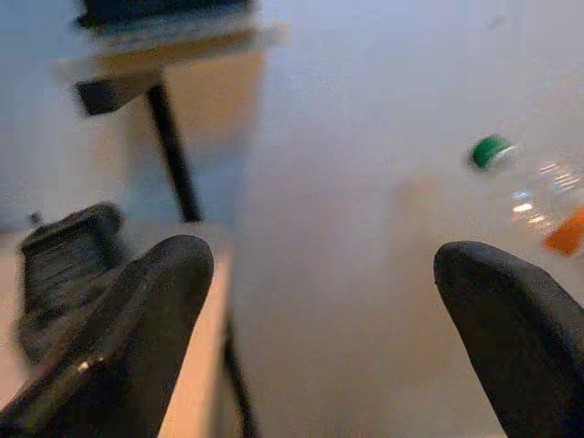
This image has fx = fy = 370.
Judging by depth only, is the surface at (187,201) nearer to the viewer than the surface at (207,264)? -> nope
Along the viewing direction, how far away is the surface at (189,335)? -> around 9.1 cm
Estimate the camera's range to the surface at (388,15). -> around 36.0 cm
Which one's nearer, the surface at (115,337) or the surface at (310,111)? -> the surface at (115,337)
